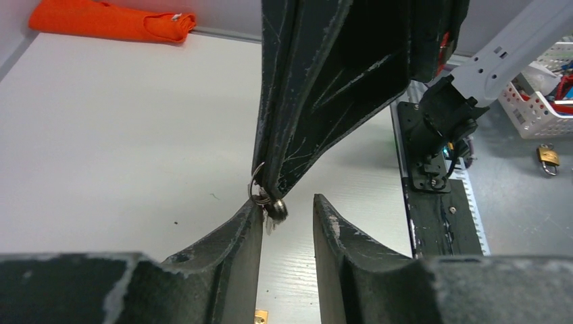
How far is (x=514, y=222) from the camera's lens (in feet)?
1.616

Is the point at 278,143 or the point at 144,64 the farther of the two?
the point at 144,64

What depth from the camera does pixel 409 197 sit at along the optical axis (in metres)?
0.490

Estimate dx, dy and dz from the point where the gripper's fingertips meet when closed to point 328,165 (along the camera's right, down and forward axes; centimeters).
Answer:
(6.5, -1.4, 35.2)

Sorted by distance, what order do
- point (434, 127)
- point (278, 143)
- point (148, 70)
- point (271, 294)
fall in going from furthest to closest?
point (148, 70), point (434, 127), point (271, 294), point (278, 143)

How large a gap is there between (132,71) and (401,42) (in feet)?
1.860

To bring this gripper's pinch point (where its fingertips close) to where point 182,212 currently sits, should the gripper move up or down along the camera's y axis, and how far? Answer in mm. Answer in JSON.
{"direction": "down", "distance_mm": 54}

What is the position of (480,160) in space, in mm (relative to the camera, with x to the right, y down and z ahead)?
(362, -5, 553)

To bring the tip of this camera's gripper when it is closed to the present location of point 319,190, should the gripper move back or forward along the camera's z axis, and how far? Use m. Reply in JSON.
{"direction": "forward", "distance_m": 0.325}

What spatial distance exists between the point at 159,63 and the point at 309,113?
0.556 meters

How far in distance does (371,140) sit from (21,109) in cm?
59.7

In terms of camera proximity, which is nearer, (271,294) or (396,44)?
(396,44)

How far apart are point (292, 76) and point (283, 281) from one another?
353 mm

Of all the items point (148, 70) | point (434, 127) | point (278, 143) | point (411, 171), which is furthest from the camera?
point (148, 70)

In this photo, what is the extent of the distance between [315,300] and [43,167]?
0.441 m

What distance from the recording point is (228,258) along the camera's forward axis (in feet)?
0.238

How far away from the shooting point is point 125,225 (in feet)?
1.328

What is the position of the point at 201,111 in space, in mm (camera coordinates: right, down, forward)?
(-161, -93, 523)

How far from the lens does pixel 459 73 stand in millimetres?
410

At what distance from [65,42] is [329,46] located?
2.232 ft

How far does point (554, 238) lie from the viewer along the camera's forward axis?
1.595 feet

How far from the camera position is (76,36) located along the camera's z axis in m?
0.575

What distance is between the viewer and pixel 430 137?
0.493 metres

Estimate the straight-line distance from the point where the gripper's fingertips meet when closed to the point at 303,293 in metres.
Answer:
0.291

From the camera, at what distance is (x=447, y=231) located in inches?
18.31

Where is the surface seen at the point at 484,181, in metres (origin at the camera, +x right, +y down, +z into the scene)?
(0.352, 0.033, 0.529)

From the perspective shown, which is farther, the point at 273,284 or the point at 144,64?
the point at 144,64
